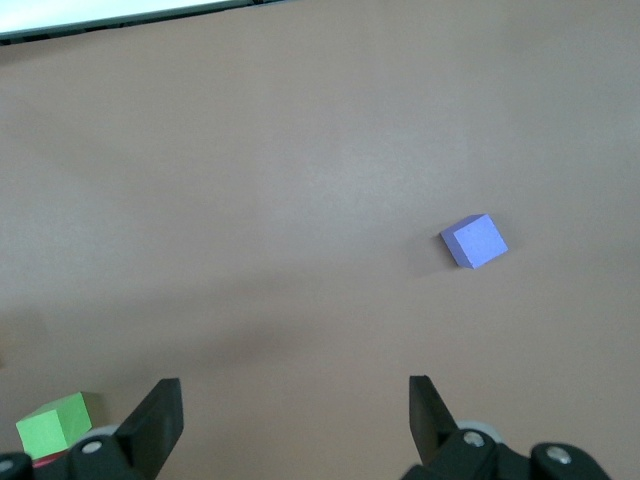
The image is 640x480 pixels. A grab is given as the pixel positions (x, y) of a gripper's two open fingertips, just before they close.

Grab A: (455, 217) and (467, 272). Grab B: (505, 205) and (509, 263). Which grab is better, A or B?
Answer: A

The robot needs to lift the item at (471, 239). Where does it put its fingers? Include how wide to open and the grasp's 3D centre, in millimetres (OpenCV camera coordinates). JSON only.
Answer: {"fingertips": [[464, 212], [473, 270]], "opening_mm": 88, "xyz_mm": [219, 0, 578]}

